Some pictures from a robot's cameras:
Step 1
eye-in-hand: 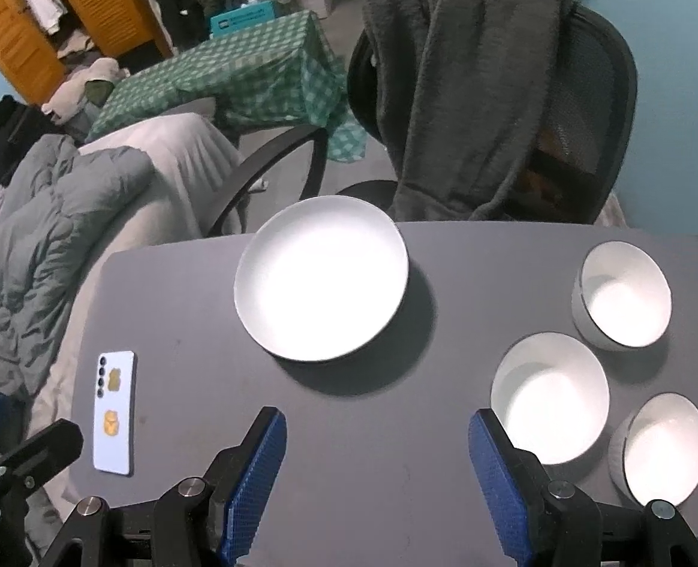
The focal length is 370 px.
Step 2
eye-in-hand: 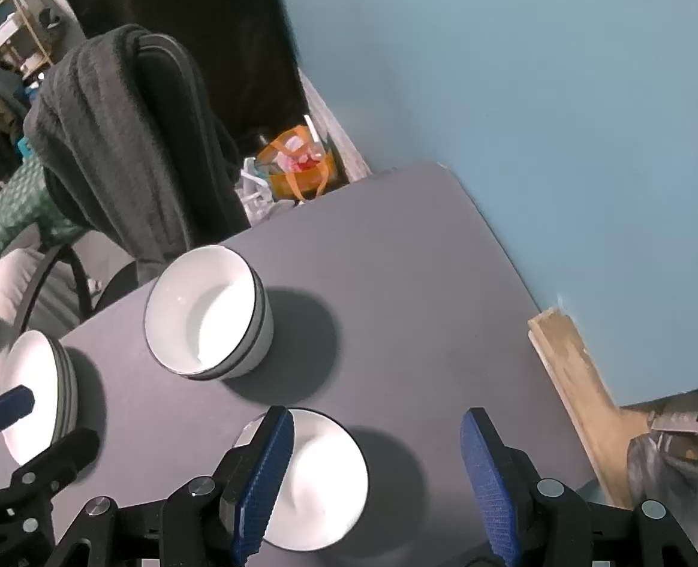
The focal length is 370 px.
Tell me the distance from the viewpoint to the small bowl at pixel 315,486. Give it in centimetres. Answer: 26.3 centimetres
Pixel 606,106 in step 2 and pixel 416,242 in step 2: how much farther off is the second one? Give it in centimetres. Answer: 19.5 centimetres
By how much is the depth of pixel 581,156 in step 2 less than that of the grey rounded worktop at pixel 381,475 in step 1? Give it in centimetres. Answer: 10.5 centimetres
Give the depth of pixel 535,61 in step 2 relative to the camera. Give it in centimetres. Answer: 18.5 centimetres
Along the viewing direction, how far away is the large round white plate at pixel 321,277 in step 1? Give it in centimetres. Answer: 36.0 centimetres
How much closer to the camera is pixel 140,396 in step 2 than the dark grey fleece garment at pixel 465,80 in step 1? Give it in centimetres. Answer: 8.1 centimetres
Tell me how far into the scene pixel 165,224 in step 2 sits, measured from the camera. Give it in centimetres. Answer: 51.9 centimetres
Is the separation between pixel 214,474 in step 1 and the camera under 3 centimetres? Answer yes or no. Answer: no
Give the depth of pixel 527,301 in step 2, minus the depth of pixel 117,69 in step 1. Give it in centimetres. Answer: -112.1 centimetres
